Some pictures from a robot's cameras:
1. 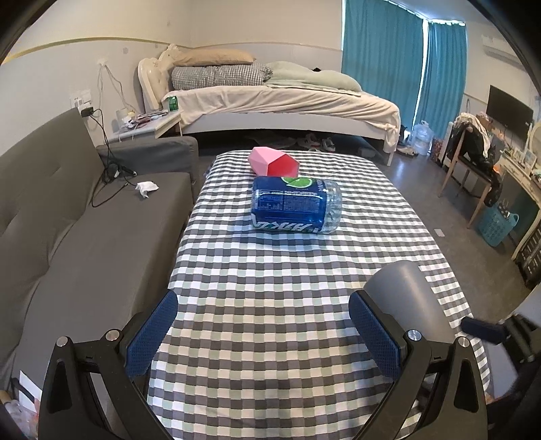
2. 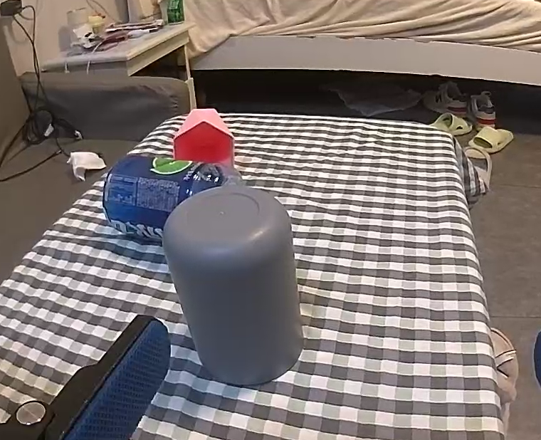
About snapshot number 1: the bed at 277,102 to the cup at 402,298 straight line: 62.0 in
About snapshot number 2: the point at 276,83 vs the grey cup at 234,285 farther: the point at 276,83
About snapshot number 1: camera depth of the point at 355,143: 73.4 in
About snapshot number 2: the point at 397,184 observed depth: 16.7 in
